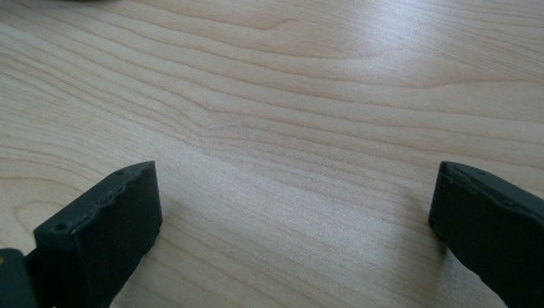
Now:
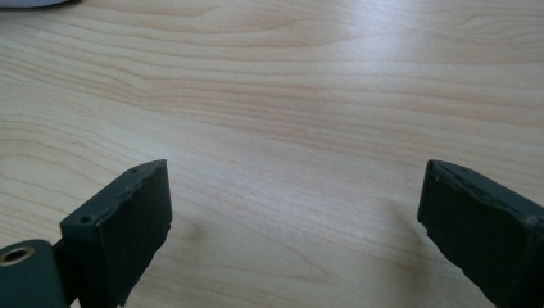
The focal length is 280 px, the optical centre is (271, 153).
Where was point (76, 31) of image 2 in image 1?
[119, 34]
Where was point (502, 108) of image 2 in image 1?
out of view
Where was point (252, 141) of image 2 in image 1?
[350, 218]
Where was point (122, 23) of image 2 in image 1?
[176, 29]
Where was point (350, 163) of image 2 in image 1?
hidden
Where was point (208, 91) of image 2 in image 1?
[289, 138]
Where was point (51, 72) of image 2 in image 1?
[90, 88]
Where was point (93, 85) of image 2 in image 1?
[141, 112]
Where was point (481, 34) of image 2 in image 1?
out of view
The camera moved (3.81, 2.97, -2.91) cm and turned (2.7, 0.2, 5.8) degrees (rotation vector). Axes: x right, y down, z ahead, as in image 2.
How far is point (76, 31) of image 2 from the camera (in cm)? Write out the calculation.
Same point in image 1: (119, 34)
Lens distortion: small
Without the rotation = (119, 34) rotated by (-2.7, -0.2, -5.8) degrees = (110, 65)
Disparity in x = 110 - 76 = 34 px
Pixels from centre = 110 - 271 = -161 px
Depth = (focal length * move right - pixels from centre * move ahead) / disparity = (280 * 3.81 - (-161) * (-2.91)) / 34 = (1066.8 - 468.51) / 34 = 598.29 / 34 = 17.6 cm
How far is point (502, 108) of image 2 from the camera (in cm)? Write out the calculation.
Same point in image 1: out of view, so can't triangulate
Depth by eye ≈ 12.8 cm
